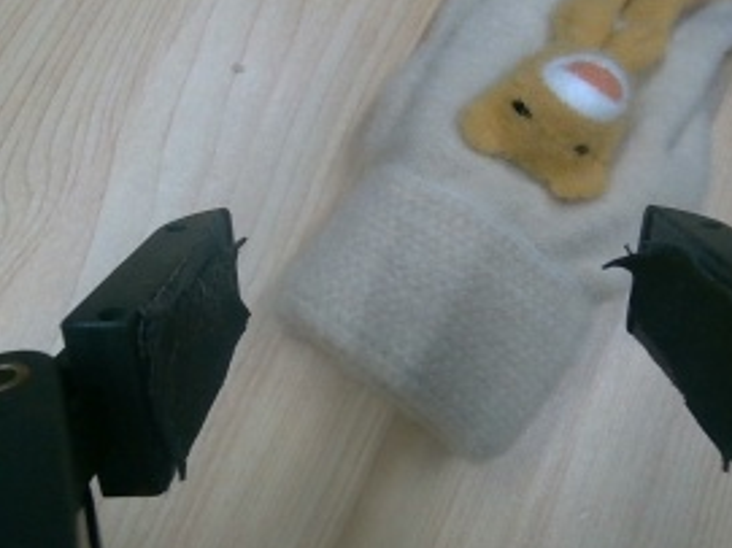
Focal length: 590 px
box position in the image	not found
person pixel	no person visible
